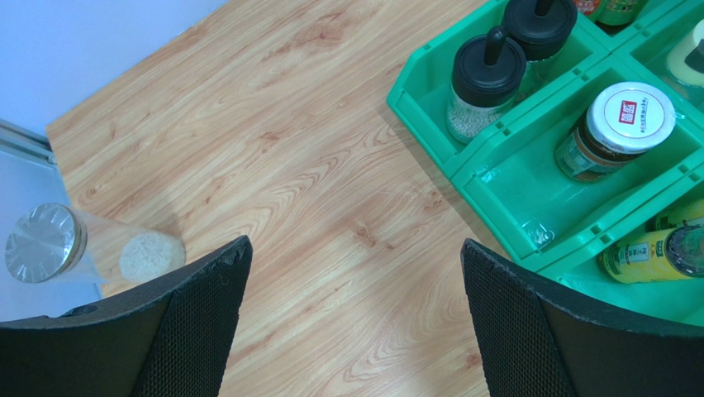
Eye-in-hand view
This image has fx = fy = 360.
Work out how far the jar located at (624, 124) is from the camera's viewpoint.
290 millimeters
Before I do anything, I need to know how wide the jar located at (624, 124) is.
59 millimeters
